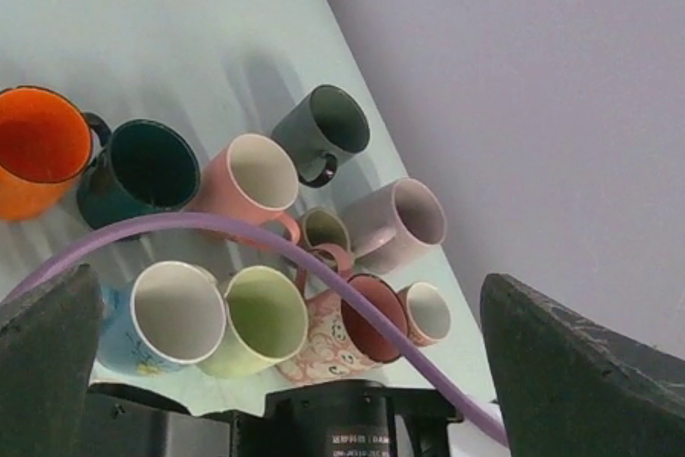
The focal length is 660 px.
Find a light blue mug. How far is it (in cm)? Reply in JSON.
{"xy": [168, 314], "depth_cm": 55.4}
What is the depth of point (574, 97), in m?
0.818
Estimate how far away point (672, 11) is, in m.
0.729
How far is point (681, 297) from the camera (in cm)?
76.3
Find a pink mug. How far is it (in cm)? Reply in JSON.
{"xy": [231, 176], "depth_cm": 59.9}
